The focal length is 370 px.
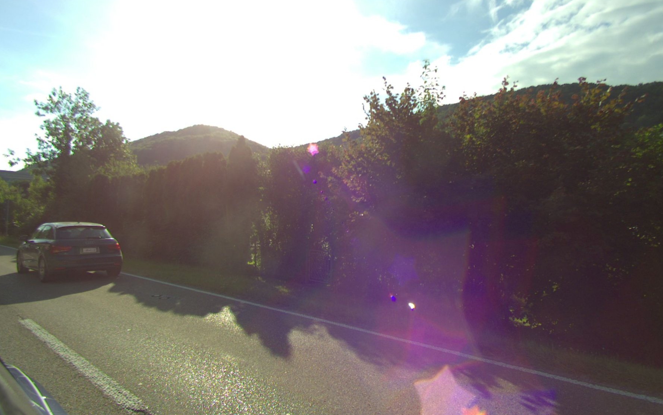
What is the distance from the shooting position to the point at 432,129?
23.3 ft

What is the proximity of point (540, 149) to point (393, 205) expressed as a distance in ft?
9.01

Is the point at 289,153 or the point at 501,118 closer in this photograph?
the point at 501,118

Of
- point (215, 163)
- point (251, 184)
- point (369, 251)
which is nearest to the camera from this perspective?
point (369, 251)

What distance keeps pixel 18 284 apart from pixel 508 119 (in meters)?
11.5

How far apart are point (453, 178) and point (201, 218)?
423 inches

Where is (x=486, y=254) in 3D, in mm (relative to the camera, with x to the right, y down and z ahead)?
(3431, 1000, 8185)

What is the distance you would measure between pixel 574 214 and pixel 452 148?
2.17m

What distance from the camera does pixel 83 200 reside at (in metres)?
26.9

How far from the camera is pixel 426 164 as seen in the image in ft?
22.5

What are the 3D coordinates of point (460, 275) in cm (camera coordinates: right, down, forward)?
(328, 169, 942)

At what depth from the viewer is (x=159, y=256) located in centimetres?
1804

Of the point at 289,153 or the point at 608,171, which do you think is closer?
the point at 608,171

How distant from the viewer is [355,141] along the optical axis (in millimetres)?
8537

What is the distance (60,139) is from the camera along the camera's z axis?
31853 mm

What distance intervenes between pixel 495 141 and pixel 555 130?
157 cm

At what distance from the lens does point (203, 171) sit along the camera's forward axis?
14.3 m

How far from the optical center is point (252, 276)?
1286cm

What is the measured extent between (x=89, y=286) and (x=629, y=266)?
10784mm

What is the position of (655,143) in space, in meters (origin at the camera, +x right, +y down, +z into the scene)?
(5.55, -1.05, 6.31)

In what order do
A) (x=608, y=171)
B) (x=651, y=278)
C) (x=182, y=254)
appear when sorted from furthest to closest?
(x=182, y=254) > (x=651, y=278) > (x=608, y=171)

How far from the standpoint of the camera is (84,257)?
7767mm

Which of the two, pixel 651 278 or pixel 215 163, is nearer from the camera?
pixel 651 278
